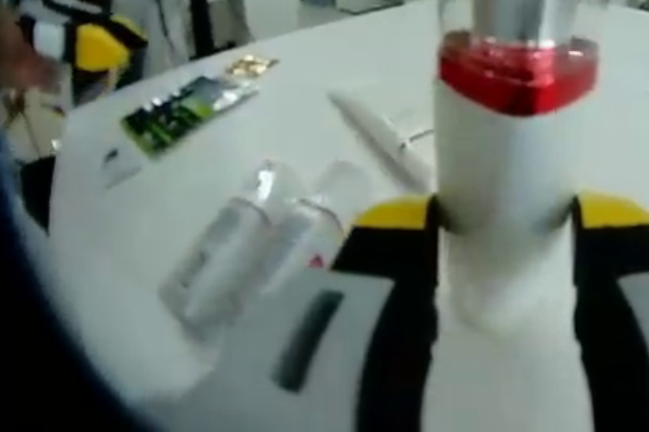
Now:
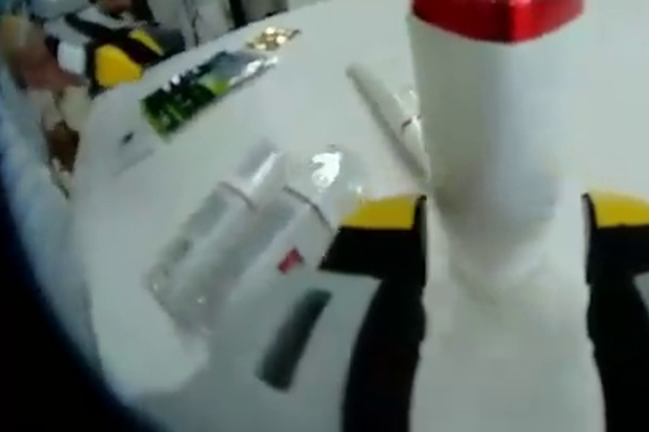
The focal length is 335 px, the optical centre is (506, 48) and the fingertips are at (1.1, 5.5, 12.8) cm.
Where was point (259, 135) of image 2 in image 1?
[255, 156]
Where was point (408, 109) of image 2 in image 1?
[402, 133]
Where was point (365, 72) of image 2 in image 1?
[349, 99]
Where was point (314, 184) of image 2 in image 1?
[330, 196]
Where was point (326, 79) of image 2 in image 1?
[309, 105]
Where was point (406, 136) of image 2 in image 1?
[405, 159]
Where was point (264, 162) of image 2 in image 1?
[267, 178]
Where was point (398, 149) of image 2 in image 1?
[391, 168]
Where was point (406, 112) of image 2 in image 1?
[400, 136]
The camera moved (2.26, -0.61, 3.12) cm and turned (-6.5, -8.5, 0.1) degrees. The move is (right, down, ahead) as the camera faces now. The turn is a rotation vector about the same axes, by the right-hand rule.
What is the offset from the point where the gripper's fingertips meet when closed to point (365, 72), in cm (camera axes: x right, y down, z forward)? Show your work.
Match in image 1: (349, 99)
Lens distortion: too large to triangulate
Depth ≈ 26.9 cm
Right of the camera ≈ -12.1 cm
Down from the camera ≈ 2.1 cm
From the fingertips = (right, down, depth) − fingertips = (-12.1, 2.1, 26.9) − (1.1, 5.5, 12.8) = (-13.2, -3.4, 14.1) cm
Between the fingers? no
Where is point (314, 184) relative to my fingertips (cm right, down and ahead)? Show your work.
Match in image 1: (330, 196)
Lens distortion: large, but it has little effect on this depth
With the camera's turn undone = (330, 196) rotated by (6.5, 8.5, -0.1) degrees = (395, 145)
Shift in x = 395 − 314 = 81 px
Pixels from centre = 395 − 506 = -111 px
Depth = (focal length × move right − pixels from centre × move ahead) ÷ shift = (335 × 2.26 − (-111) × 3.12) ÷ 81 = (757.1 − (-346.32)) ÷ 81 = 1103.42 ÷ 81 = 13.6 cm
Right of the camera ≈ -9.5 cm
Down from the camera ≈ 6.7 cm
From the fingertips = (right, down, depth) − fingertips = (-9.5, 6.7, 13.6) − (1.1, 5.5, 12.8) = (-10.6, 1.2, 0.8) cm
Between the fingers? no
